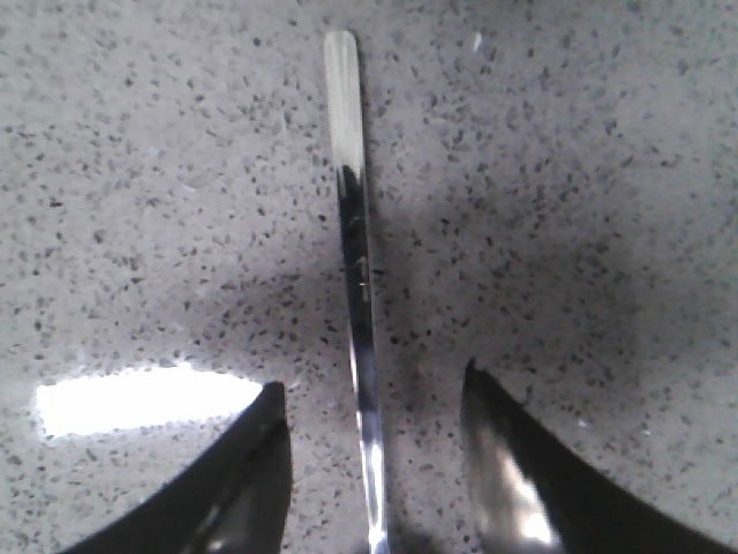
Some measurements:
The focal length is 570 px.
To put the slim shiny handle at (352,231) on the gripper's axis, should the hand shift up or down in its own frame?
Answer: Shift up.
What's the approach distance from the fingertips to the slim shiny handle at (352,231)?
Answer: Around 4.6 cm forward.
